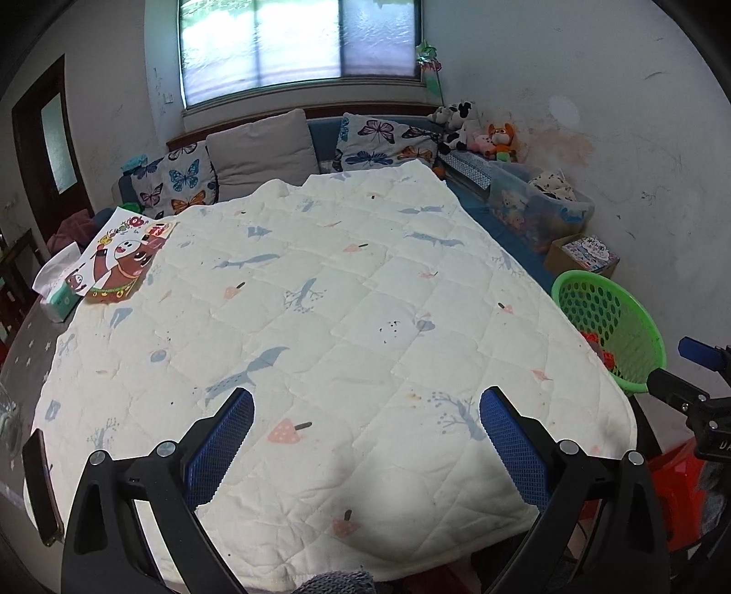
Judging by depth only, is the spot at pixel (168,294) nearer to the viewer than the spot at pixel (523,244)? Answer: yes
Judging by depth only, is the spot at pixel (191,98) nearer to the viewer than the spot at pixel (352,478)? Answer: no
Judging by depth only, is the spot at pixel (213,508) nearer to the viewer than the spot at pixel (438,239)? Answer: yes
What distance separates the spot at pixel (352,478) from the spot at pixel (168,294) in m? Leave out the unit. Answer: 0.356
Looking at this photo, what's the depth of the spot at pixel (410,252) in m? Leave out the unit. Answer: 0.388
